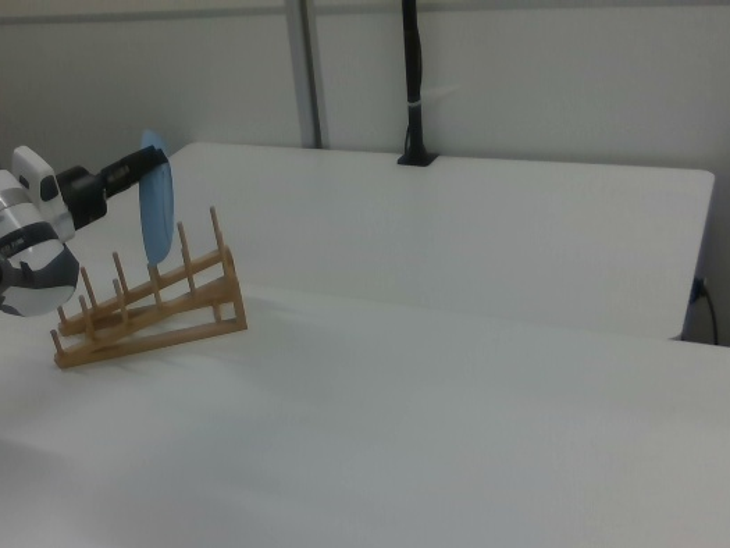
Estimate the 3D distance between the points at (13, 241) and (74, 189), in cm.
17.3
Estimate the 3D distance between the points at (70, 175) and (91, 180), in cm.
2.7
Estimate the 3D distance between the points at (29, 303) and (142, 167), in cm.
27.6
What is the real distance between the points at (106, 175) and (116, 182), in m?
0.016
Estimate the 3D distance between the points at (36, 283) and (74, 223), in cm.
21.3
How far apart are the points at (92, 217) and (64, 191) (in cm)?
5.3
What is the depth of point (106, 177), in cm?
111.9
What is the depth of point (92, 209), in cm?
111.4
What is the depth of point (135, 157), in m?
1.128
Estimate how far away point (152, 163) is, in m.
1.175
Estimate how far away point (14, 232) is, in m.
0.950
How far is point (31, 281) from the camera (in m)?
0.924
